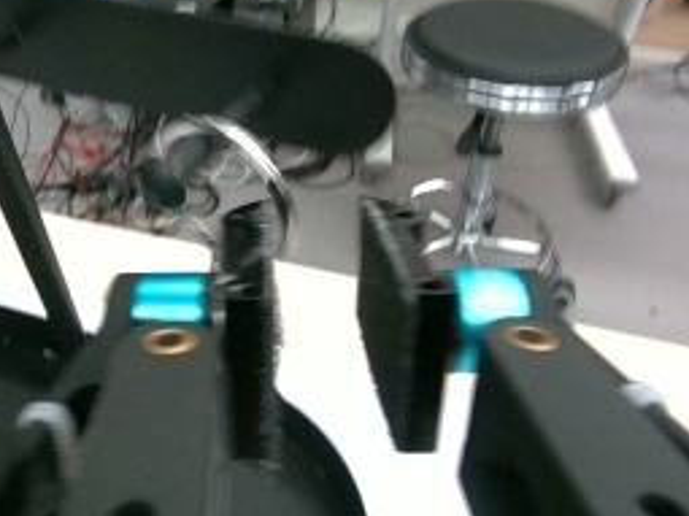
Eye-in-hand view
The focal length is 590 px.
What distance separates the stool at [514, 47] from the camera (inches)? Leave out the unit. 34.3
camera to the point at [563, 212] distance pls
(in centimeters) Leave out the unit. 145.5
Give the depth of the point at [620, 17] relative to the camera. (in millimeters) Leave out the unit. 1527
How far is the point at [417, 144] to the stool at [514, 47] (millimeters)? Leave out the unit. 770
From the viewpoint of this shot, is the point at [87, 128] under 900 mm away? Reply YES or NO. NO
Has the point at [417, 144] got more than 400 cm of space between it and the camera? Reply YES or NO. NO
